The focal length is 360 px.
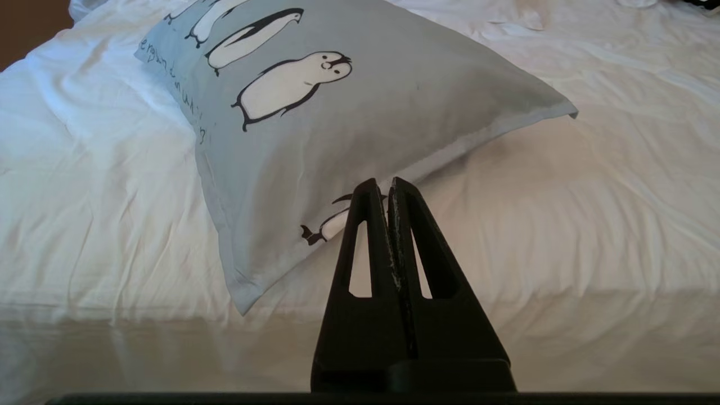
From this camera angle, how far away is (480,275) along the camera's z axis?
0.36 m

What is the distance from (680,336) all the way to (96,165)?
2.288ft

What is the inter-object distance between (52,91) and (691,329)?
0.91m

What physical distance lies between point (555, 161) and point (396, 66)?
0.834ft

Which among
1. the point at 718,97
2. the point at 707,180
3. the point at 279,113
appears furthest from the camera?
the point at 718,97

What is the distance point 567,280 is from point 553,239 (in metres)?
0.04

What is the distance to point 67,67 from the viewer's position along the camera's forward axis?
0.62 m

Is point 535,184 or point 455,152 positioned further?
point 535,184

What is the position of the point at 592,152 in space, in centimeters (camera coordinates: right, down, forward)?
(30.7, -7.0, 47.2)

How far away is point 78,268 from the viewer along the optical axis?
1.161ft

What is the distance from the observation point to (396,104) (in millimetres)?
326

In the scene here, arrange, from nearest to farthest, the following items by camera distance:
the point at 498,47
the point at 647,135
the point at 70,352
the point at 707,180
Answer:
the point at 70,352, the point at 707,180, the point at 647,135, the point at 498,47

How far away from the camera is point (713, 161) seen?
463 millimetres

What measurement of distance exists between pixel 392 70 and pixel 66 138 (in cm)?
44.2

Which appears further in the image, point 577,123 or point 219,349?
point 577,123

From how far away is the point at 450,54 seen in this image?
1.157 feet

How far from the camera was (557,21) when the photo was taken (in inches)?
33.64

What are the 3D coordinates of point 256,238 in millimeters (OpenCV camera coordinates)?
(-82, 26, 284)

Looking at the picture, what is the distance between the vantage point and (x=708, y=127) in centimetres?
52.1

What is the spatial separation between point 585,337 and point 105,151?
609mm

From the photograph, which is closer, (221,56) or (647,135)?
(221,56)

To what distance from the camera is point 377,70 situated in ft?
1.09

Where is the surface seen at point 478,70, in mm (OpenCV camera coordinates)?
(116, -132, 352)
